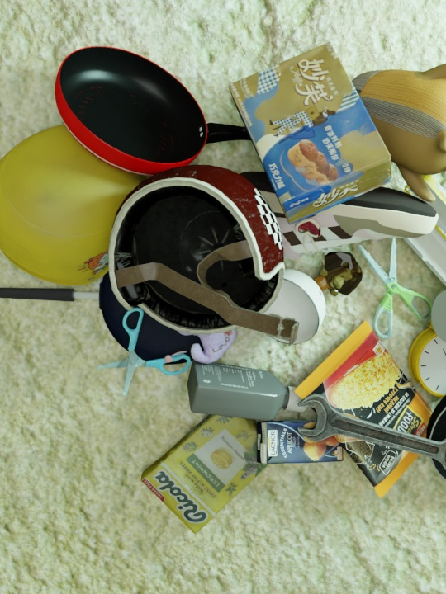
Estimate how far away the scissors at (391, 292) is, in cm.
116.1
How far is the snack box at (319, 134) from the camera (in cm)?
102.2
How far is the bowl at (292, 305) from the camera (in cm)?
111.5
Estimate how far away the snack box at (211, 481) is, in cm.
114.0
